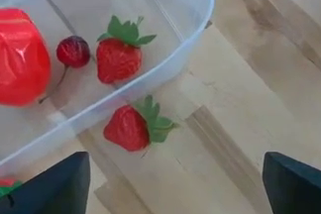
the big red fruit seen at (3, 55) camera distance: 0.191 metres
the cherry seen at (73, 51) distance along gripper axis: 0.131 metres
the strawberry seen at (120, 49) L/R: Left
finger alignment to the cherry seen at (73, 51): Left 0.068 metres and up 0.015 metres
